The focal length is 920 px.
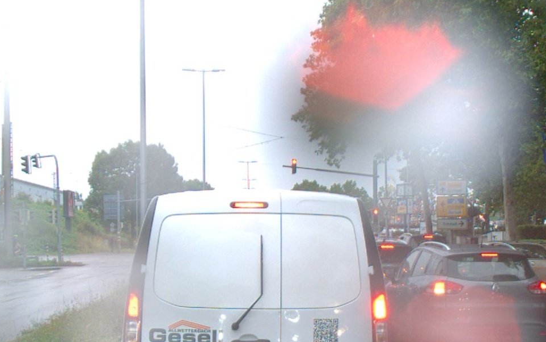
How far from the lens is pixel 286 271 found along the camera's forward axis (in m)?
5.47

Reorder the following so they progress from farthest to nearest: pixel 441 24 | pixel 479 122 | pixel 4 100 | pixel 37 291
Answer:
pixel 4 100 → pixel 479 122 → pixel 441 24 → pixel 37 291

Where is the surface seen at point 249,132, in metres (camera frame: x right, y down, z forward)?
(-0.14, -0.22, 5.52)

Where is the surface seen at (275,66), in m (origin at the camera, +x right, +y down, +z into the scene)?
(0.01, -0.58, 5.45)

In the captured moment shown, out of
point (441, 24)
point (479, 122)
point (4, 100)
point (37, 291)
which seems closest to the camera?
point (37, 291)

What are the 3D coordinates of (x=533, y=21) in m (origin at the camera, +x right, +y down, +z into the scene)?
(5.03, -2.74, 17.92)

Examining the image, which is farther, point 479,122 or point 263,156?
point 479,122

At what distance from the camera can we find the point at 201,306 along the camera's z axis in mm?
5430

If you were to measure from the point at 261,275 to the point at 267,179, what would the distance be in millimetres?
548

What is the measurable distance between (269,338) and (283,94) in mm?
1394

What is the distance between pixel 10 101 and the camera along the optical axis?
52.7 m

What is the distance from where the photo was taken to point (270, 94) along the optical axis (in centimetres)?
552

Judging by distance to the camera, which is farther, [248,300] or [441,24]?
[441,24]

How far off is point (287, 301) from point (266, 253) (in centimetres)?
31

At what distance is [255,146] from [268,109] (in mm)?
231

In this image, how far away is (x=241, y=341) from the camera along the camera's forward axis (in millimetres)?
5455

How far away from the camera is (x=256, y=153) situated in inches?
215

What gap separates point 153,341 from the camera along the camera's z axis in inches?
214

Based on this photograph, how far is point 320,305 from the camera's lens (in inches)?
215

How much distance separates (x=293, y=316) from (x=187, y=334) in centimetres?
64

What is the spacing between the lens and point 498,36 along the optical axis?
19.1 metres

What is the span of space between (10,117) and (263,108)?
49.5m
